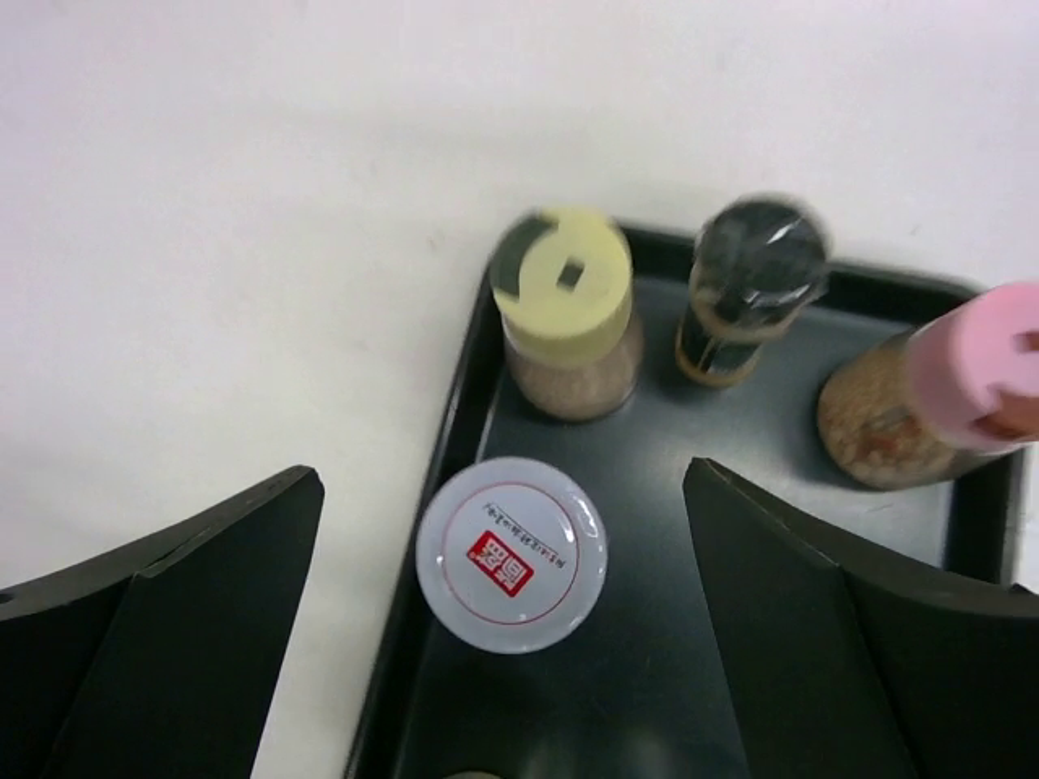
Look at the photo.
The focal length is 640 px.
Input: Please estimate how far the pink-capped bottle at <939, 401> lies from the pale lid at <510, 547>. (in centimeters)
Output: 14
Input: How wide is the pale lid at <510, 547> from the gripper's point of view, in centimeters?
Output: 6
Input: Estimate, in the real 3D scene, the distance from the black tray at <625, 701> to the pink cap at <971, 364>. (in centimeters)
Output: 19
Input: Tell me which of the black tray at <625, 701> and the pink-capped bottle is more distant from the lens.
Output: black tray
